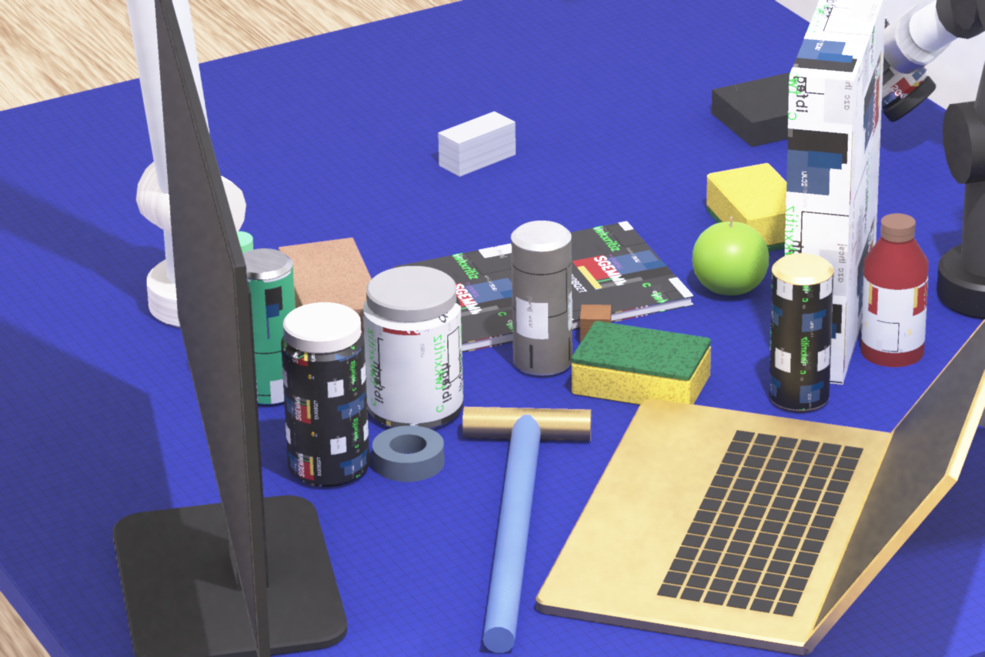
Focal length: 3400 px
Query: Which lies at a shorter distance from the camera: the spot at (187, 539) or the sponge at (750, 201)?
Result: The spot at (187, 539).
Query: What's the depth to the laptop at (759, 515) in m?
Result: 2.81 metres.
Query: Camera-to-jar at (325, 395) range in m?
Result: 2.83 metres.
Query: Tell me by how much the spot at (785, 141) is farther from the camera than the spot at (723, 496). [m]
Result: 0.61 metres.
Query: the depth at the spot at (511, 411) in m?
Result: 2.94 metres.
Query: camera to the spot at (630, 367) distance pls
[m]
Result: 2.98 metres.
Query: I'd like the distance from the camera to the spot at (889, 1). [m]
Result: 3.65 metres.
